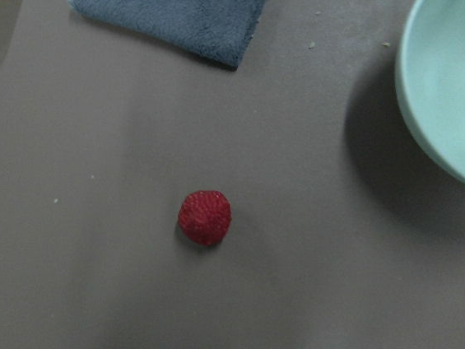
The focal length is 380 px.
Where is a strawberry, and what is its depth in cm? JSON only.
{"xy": [204, 216], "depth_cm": 21.3}
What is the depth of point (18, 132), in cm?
25.9
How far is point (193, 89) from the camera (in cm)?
25.0
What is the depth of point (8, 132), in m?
0.260
